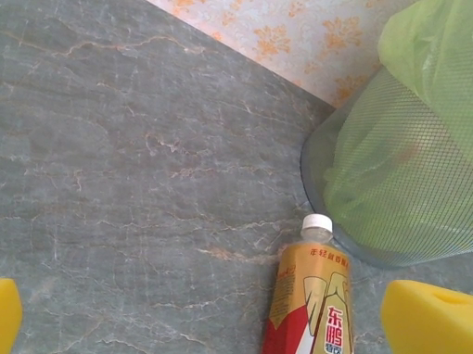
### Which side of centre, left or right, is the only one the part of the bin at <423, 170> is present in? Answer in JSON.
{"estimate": "right"}

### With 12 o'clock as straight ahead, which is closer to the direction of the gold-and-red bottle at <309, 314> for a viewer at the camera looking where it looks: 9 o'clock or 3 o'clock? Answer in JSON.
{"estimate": "3 o'clock"}

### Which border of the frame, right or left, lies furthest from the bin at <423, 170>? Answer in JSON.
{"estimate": "left"}

